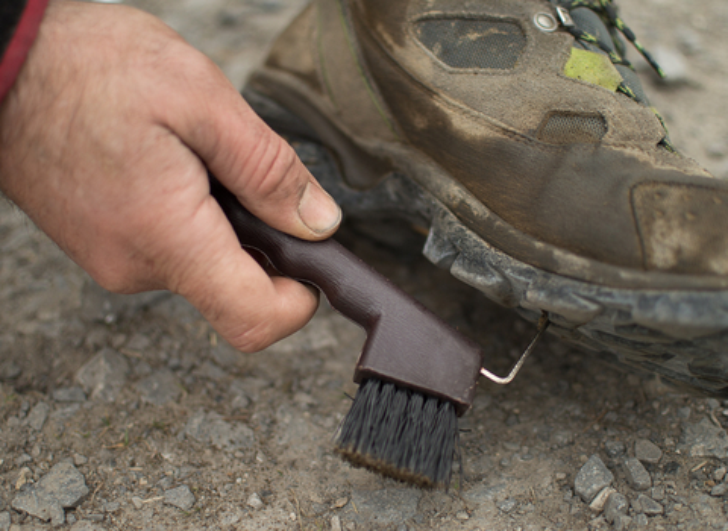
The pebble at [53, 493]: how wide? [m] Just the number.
0.017
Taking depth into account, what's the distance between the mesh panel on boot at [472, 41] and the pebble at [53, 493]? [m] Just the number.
0.225
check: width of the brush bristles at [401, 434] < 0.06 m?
Yes
